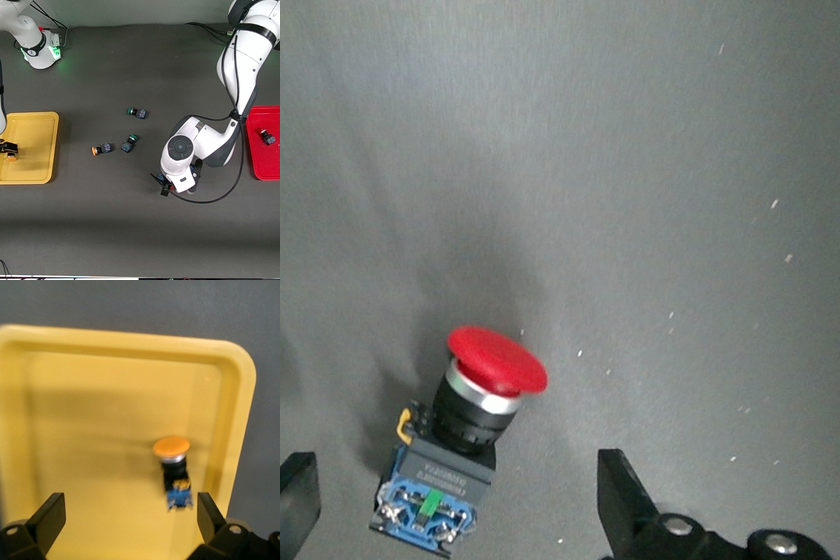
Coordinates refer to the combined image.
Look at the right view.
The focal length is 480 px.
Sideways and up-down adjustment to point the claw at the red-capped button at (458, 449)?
0.1 cm to the left, then 1.0 cm up.

